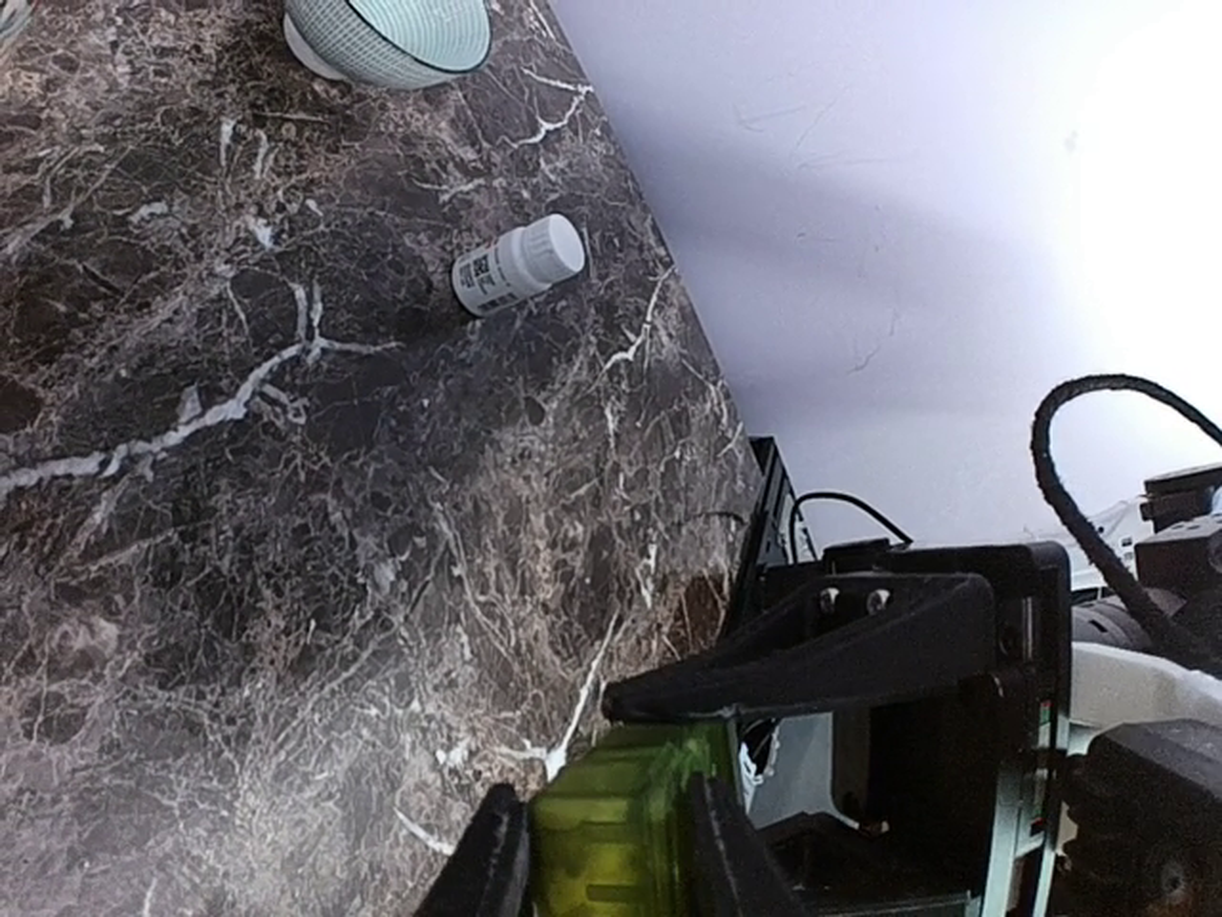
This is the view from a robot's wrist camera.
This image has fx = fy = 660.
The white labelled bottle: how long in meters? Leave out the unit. 0.064
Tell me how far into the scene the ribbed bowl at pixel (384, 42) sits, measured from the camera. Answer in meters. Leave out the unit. 0.202
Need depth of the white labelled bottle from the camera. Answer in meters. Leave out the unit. 0.280
